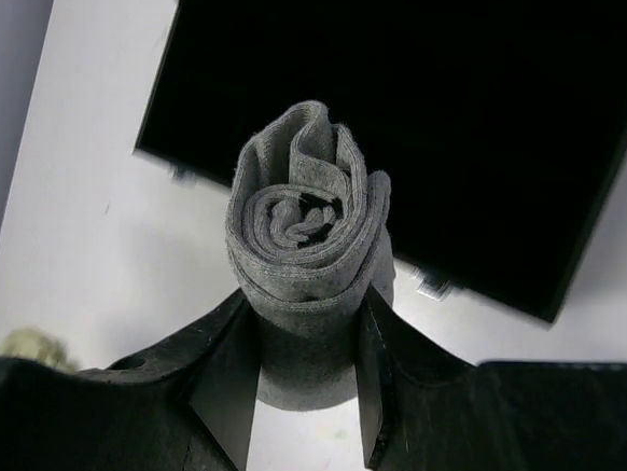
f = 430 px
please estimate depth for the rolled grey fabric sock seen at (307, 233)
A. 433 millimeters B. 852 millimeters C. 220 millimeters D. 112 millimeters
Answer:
D. 112 millimeters
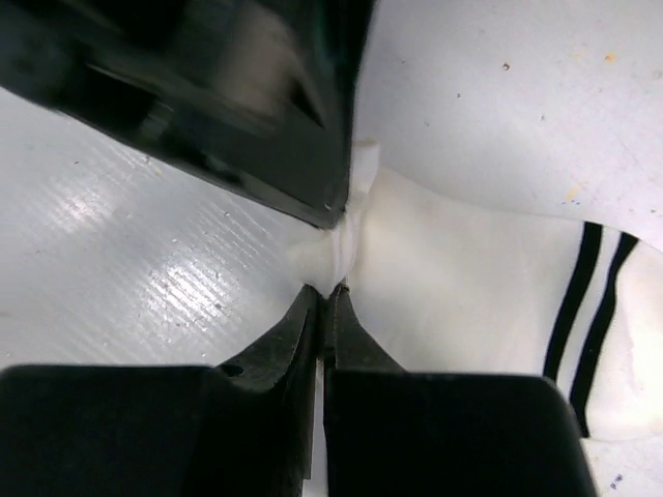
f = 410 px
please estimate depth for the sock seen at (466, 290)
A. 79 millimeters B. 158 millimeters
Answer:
B. 158 millimeters
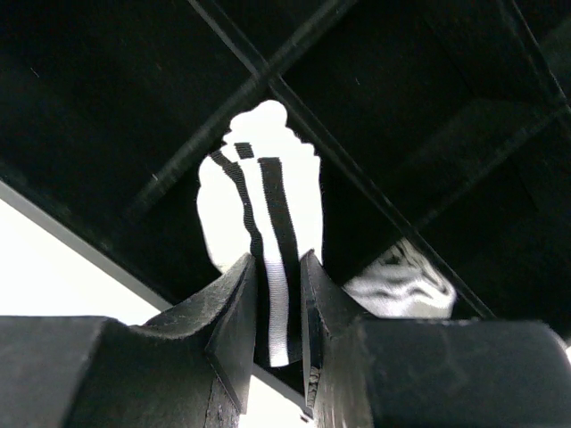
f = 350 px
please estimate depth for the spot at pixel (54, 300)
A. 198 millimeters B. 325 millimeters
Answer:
A. 198 millimeters
